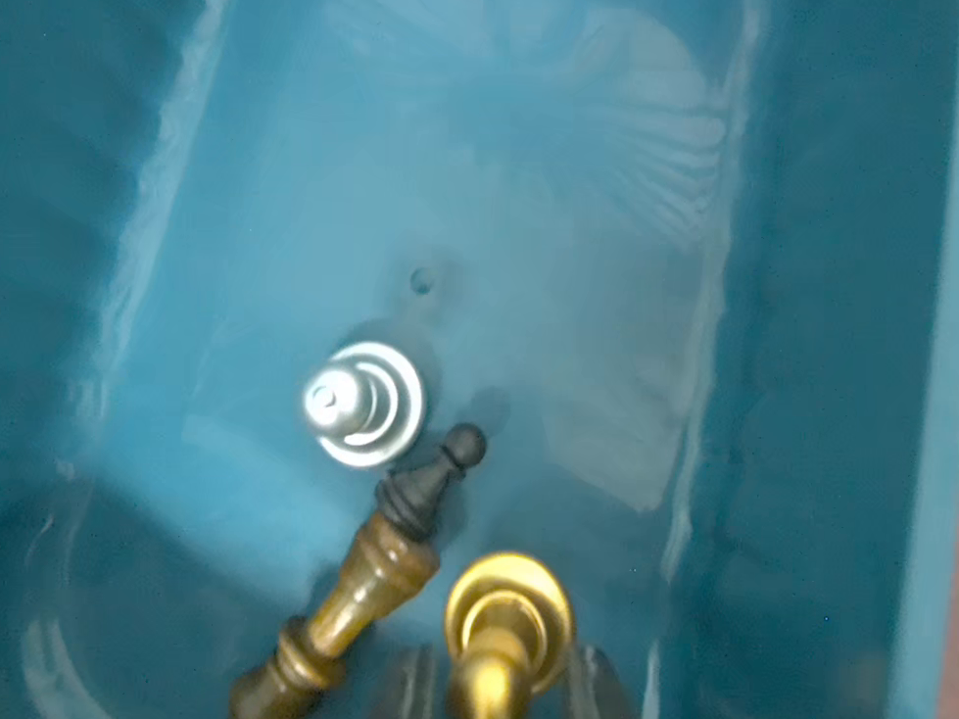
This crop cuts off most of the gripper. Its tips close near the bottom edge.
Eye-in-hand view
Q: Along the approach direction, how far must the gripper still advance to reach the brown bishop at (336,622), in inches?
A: 1.1 inches forward.
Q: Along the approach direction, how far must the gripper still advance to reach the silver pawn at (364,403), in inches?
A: 1.9 inches forward.
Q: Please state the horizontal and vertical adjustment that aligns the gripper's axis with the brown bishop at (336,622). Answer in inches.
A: You'd move 1.2 inches left and 0.9 inches down.
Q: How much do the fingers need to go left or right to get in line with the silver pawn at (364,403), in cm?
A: 2.7 centimeters left or so.
